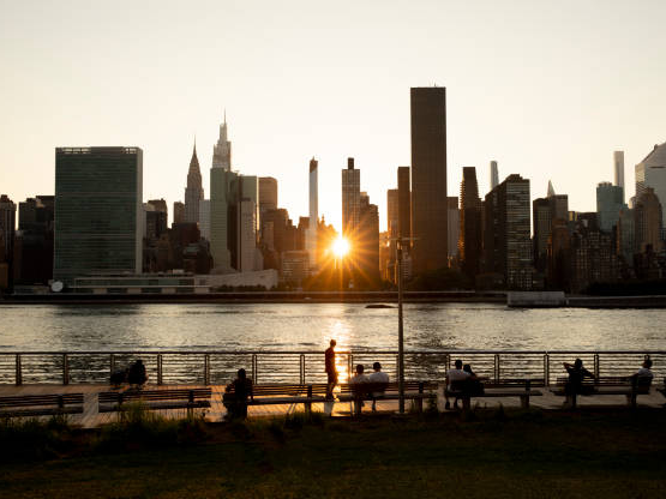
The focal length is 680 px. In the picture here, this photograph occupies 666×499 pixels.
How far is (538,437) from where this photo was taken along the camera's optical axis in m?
15.7

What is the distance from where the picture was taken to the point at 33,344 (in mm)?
79279

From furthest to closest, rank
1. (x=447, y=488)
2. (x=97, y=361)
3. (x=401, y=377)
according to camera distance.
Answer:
(x=97, y=361)
(x=401, y=377)
(x=447, y=488)

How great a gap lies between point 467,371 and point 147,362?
115 ft

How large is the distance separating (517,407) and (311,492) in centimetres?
1027

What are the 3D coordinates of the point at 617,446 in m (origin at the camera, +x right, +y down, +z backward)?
(6.15, 4.27, -14.79)

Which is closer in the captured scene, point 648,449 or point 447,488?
point 447,488

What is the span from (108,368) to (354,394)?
33836 millimetres

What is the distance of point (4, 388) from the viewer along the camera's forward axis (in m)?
23.8

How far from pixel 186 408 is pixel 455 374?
7.44m

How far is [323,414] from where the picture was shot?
18030 millimetres

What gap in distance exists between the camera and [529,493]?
11293 millimetres

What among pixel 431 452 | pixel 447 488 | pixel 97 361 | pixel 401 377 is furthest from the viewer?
pixel 97 361

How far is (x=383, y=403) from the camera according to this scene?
2084 cm

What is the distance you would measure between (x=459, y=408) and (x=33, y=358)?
51342mm

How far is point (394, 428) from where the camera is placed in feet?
54.6

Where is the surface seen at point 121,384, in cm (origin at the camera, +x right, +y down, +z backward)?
(-777, 497, -2516)

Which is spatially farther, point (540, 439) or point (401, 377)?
point (401, 377)

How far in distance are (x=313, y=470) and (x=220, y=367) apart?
38.0 metres

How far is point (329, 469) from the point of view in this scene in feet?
42.1

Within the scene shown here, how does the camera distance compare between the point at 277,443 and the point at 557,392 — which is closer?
the point at 277,443

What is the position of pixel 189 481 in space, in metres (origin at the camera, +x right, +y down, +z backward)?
(-2.54, 4.10, -12.08)

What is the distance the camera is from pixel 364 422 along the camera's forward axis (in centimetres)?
1751
